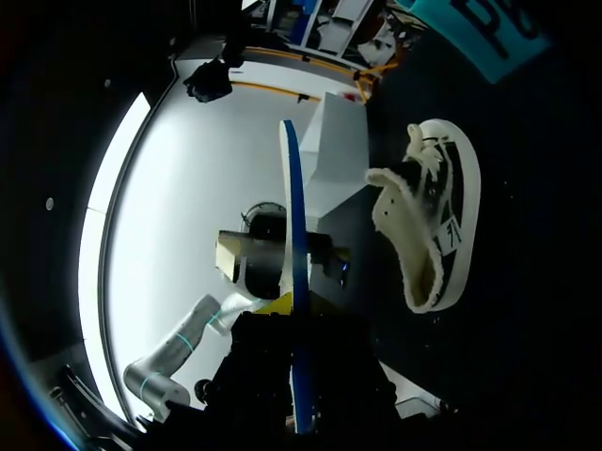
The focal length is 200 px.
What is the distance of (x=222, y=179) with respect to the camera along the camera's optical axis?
1.601 metres

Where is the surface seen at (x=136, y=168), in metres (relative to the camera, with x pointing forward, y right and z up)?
(1.447, -1.682, 0.553)

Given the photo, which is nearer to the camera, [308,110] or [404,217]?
[404,217]

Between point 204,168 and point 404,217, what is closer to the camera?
point 404,217

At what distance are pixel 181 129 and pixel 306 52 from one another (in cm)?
159.5

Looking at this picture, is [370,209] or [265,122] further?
[265,122]

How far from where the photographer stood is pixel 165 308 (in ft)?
4.389

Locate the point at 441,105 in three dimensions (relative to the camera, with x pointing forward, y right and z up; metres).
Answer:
(0.229, 0.236, 0.198)

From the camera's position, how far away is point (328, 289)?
58.4cm

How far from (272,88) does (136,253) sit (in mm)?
1860

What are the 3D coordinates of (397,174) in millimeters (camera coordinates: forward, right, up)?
(172, 92, 47)

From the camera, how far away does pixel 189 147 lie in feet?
5.198

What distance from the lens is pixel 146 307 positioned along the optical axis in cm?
128.8

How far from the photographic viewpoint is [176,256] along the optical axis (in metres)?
1.432

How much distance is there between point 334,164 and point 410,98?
249 millimetres

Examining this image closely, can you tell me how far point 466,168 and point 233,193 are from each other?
5.389 feet

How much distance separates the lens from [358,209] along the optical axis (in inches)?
19.58

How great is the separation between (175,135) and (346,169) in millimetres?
1928

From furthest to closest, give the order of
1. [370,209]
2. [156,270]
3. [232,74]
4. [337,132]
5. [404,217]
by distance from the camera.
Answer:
[232,74] → [156,270] → [337,132] → [370,209] → [404,217]

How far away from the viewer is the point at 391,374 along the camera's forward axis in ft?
0.760

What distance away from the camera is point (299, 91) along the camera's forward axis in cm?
177.6

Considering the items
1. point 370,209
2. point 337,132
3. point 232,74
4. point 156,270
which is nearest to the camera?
point 370,209

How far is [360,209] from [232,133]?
1.643 m
